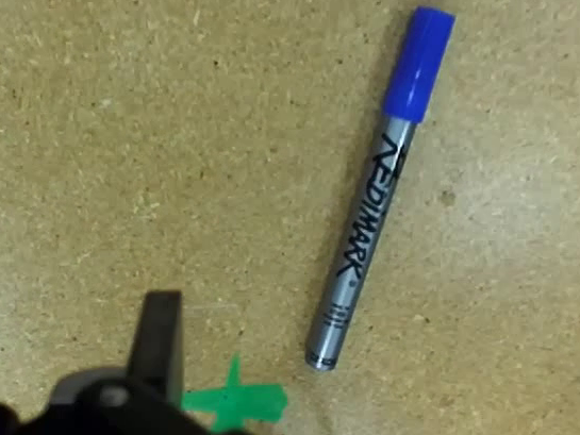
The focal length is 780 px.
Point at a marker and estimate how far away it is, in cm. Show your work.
Pixel: (430, 24)
Opposite edges: (316, 368), (436, 10)
Size in the image = √((436 − 316)² + (368 − 10)²) = 378 px
Actual size ≈ 16.8 cm
Distance from the camera = focal length × actual size ÷ size in the image = 780 × 16.8 ÷ 378 = 34.7 cm
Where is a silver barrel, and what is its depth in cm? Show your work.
Pixel: (397, 129)
Opposite edges: (316, 368), (400, 118)
Size in the image = √((400 − 316)² + (368 − 118)²) = 264 px
Actual size ≈ 12.0 cm
Distance from the camera = focal length × actual size ÷ size in the image = 780 × 12.0 ÷ 264 = 35.5 cm
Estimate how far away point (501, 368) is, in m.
0.40
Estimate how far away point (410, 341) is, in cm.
38.6
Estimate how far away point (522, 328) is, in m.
0.40
